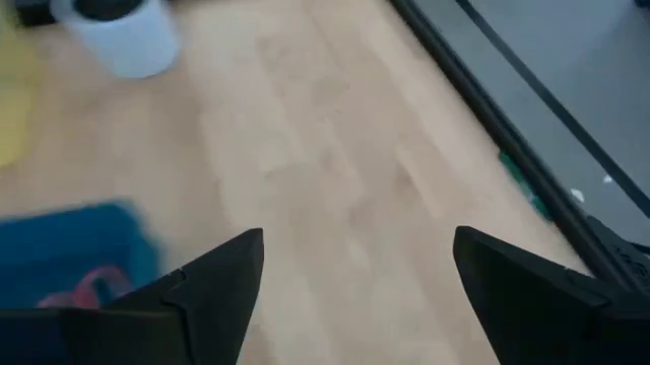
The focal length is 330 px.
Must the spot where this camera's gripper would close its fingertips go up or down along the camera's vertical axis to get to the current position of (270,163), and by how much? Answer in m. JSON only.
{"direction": "up", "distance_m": 0.039}

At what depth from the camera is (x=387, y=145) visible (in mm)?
358

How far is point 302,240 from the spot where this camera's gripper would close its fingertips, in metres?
0.202

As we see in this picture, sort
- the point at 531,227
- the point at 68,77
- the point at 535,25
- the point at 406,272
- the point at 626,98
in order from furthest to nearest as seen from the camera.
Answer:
the point at 535,25 → the point at 626,98 → the point at 68,77 → the point at 531,227 → the point at 406,272

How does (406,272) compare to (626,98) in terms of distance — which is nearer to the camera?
(406,272)

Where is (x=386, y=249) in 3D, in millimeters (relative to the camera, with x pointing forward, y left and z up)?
(305, -56, -62)

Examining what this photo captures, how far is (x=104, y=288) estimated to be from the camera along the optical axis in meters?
0.271

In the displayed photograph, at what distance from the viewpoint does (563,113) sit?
1.479 meters

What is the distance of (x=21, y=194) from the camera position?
0.311 meters

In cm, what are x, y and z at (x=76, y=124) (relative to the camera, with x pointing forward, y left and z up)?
(35.1, 26.9, 6.4)

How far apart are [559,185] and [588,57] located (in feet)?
6.032

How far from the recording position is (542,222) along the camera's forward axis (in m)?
0.327

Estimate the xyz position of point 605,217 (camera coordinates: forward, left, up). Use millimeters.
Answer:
(1261, -1082, -133)

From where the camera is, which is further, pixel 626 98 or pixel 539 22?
pixel 539 22

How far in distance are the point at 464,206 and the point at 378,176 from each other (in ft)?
0.299

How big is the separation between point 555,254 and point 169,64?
46.1cm

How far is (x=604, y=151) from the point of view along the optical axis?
4.590 feet

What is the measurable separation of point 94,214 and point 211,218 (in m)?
0.093

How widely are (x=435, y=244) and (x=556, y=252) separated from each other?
0.388 feet

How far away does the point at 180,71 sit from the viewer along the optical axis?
39.1 cm

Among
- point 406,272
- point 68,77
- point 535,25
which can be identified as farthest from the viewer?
point 535,25

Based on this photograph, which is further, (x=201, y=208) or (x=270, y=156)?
(x=270, y=156)

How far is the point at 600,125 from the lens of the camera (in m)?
1.462

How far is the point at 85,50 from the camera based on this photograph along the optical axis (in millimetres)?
399

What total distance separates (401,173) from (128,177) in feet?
0.905

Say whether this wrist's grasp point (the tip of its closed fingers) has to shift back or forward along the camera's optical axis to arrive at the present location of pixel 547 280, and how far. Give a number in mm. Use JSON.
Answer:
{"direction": "back", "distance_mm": 41}

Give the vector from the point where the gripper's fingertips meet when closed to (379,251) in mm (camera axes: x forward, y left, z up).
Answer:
(195, -38, -45)
